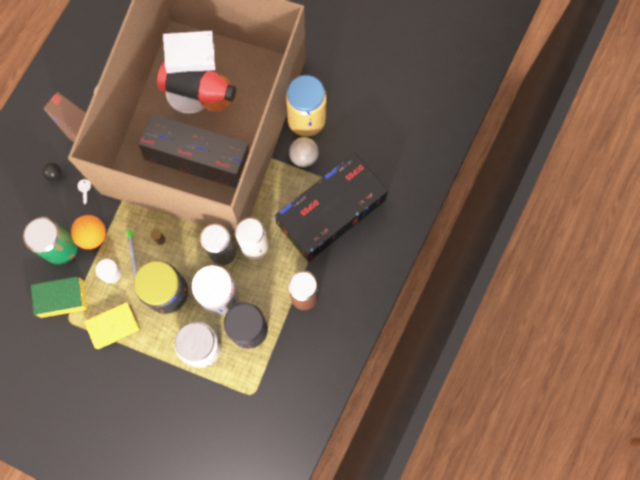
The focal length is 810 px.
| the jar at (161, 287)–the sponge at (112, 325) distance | 0.15 m |
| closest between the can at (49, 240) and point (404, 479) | the can at (49, 240) |
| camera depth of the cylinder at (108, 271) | 1.54 m |
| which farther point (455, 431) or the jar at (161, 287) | point (455, 431) |
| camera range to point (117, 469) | 1.50 m |
